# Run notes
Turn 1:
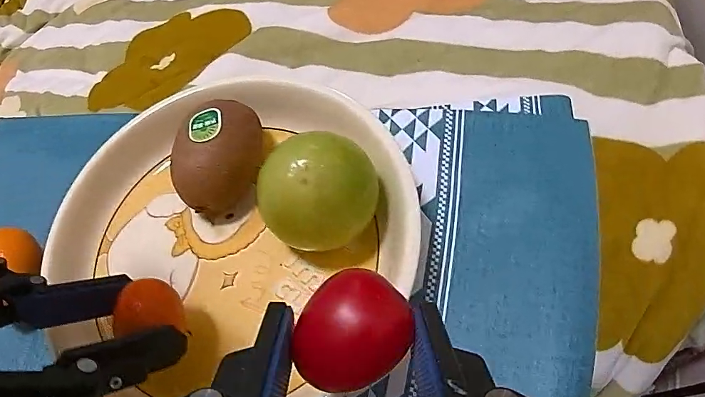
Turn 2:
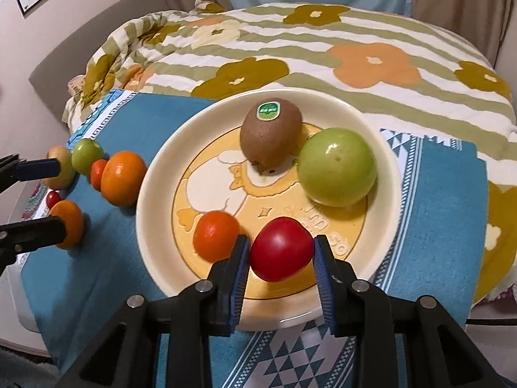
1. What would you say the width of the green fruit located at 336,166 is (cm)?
roughly 5.1 cm
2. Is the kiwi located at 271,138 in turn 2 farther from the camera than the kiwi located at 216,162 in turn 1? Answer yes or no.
no
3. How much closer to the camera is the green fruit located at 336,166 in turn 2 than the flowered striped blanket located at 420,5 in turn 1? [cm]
47.4 cm
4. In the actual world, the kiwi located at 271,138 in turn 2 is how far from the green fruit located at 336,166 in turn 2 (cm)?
roughly 6.1 cm
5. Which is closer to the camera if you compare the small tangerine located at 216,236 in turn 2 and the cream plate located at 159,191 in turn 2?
the small tangerine
